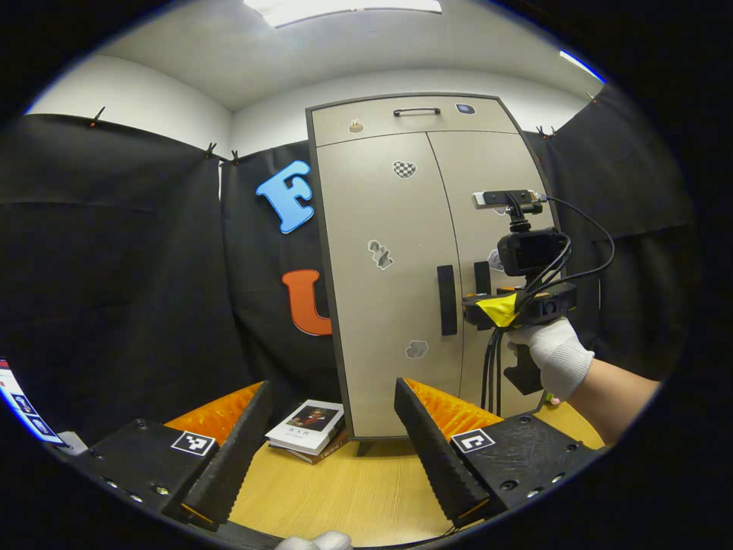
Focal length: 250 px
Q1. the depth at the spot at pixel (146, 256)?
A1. 54.2 cm

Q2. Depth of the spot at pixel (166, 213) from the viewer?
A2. 62.2 cm

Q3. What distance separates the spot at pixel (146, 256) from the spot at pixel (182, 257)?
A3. 14.7 cm

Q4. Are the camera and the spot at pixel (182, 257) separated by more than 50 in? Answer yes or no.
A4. no

